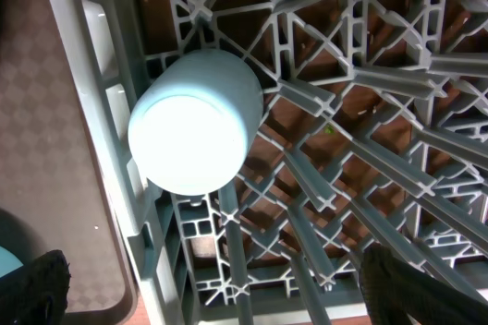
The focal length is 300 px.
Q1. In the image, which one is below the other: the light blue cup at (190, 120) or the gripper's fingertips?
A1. the gripper's fingertips

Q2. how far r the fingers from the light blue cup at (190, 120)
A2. 6.6 centimeters

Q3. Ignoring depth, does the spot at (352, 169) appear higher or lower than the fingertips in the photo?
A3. higher

